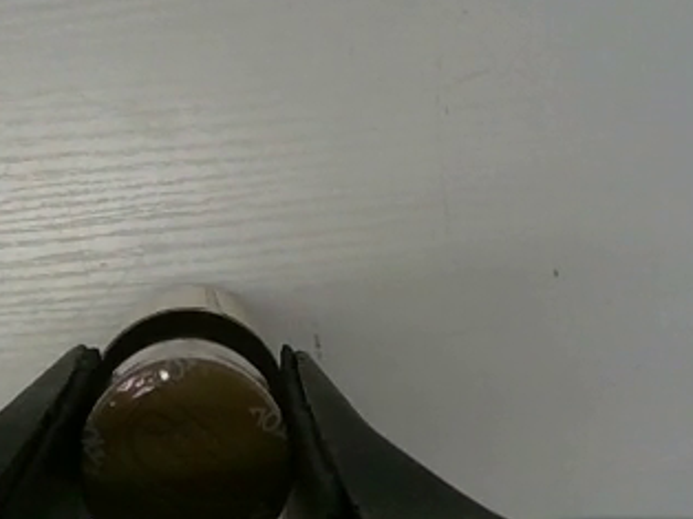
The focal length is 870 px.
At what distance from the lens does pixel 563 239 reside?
0.937 ft

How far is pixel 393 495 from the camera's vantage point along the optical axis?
0.281 feet

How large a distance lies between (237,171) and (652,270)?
0.137m

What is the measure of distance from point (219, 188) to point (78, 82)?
53mm

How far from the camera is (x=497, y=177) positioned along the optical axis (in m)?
0.281

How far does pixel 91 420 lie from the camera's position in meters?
0.114

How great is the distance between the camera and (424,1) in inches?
10.94

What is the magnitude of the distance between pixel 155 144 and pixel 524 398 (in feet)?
0.459

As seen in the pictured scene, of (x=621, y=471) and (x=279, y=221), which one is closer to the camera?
(x=279, y=221)

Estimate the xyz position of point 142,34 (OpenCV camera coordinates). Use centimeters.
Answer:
(-6.2, -6.8, 25.8)

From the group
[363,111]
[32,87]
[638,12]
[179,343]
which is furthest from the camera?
[638,12]

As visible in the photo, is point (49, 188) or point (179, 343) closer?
point (179, 343)

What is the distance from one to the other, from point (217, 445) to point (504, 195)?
0.185m

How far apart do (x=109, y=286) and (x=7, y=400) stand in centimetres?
4.6

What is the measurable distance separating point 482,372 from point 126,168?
0.417ft

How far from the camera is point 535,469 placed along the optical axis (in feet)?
0.924

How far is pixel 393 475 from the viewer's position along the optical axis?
9.2 centimetres

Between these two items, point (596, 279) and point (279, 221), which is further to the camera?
point (596, 279)

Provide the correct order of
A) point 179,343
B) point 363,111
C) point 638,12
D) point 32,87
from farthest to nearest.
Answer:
point 638,12 > point 363,111 > point 32,87 > point 179,343

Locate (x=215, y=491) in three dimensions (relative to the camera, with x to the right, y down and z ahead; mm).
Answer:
(-18, 32, 116)

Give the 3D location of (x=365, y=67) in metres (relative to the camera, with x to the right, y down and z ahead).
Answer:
(0.005, -0.060, 0.273)

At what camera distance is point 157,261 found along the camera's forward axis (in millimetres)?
258

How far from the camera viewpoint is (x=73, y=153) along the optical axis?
25.3 centimetres
